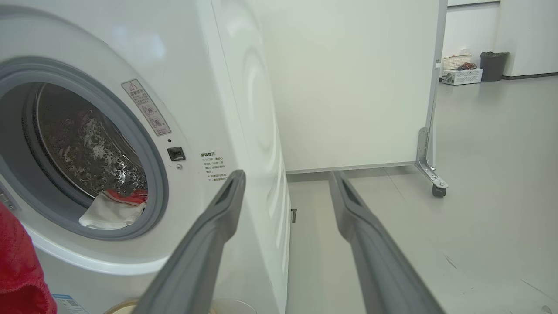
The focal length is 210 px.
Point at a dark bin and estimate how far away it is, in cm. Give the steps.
Pixel: (493, 59)
Endpoints: (480, 66), (504, 67)
Apparent size = √((504 − 480)² + (67 − 66)²) = 24 px
Physical size ≈ 29.1 cm
Distance from the camera = focal length × physical size / apparent size = 210 × 29.1 / 24 = 254.6 cm
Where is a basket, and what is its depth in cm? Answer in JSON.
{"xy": [454, 61], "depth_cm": 281.8}
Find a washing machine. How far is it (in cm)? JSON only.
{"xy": [138, 111], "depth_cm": 28.4}
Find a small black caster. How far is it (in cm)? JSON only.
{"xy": [438, 192], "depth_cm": 78.8}
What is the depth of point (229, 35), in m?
0.293
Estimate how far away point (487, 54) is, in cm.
260.3
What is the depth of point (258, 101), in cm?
44.4
